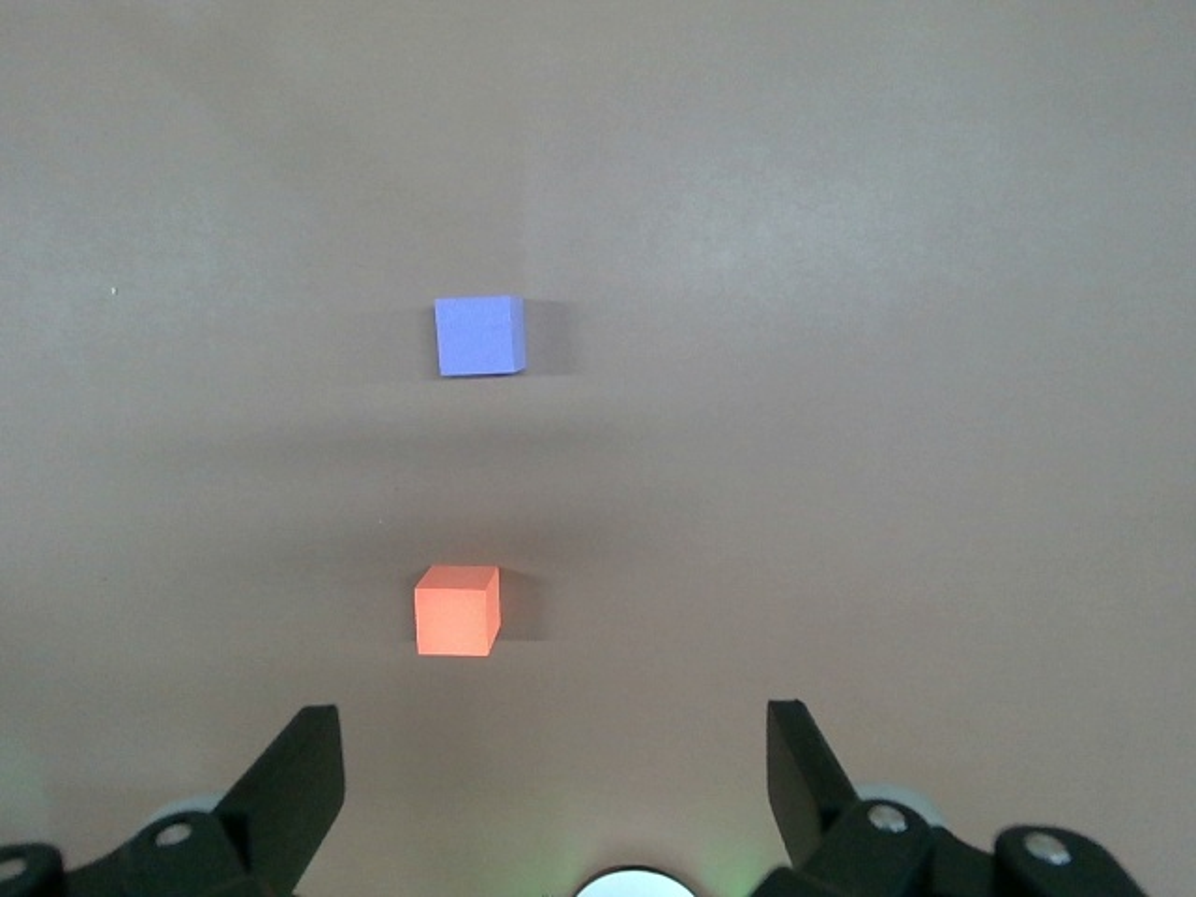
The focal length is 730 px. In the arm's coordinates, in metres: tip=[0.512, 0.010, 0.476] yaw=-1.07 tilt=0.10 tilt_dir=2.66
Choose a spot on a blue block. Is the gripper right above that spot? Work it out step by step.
Blue block: at (479, 327)
Where the gripper would land: (629, 426)
Offset right in the image ≈ -0.114 m
Offset up in the image ≈ 0.087 m
Image right, in the arm's axes = (cos(yaw), sin(yaw)) = (cos(-1.07), sin(-1.07)) = (0.480, -0.877)
Image up, in the arm's axes = (-sin(yaw), cos(yaw)) = (0.877, 0.480)
Move = offset right * image right + offset up * image up = -0.114 * (0.480, -0.877) + 0.087 * (0.877, 0.480) = (0.022, 0.142) m
Target = tip + move = (0.512, 0.010) + (0.022, 0.142) = (0.534, 0.152) m
Length of the move = sqrt(0.022^2 + 0.142^2) = 0.144 m
Lined up (within 0.02 m)? 0.144 >= 0.02, so no
